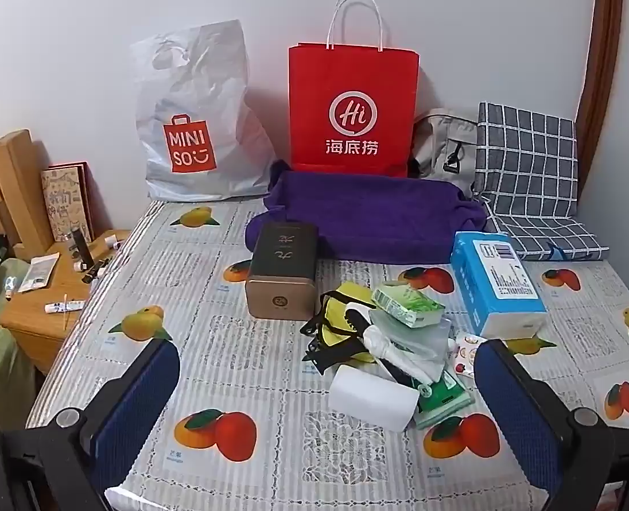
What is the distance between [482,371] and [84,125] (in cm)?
94.8

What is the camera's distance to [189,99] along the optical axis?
1.611ft

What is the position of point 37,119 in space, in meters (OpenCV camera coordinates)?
(-0.754, -0.355, 0.681)

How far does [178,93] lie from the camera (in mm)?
483

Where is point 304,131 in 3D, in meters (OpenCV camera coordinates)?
(-0.019, -0.227, 0.619)

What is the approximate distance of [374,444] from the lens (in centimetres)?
30.6

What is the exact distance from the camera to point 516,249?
0.504m

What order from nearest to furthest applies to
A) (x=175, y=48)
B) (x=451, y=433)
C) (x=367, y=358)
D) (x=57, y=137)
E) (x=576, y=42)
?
(x=451, y=433)
(x=367, y=358)
(x=175, y=48)
(x=576, y=42)
(x=57, y=137)

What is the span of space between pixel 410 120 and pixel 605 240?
1.897 ft

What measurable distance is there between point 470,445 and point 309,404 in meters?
0.173

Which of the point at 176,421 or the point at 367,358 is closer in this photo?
the point at 176,421

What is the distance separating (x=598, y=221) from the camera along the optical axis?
0.673 m

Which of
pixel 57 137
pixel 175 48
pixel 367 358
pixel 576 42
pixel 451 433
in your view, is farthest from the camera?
pixel 57 137

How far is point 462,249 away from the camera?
45.7 cm

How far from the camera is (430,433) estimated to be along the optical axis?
0.310m

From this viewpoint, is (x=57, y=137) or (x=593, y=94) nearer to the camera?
(x=593, y=94)

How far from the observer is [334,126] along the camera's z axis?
0.609 meters

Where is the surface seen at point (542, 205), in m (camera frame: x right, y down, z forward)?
(0.464, -0.099, 0.606)

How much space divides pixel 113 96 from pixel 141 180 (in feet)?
0.746

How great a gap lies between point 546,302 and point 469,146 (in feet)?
1.096

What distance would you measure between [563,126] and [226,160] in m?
0.674

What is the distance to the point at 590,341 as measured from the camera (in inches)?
14.87

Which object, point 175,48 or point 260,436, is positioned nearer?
point 260,436
